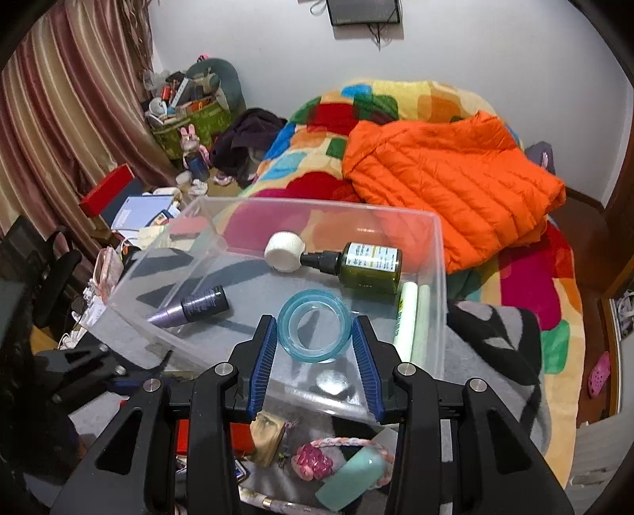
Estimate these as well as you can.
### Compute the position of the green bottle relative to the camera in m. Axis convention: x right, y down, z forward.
(0.040, 0.002, 0.202)

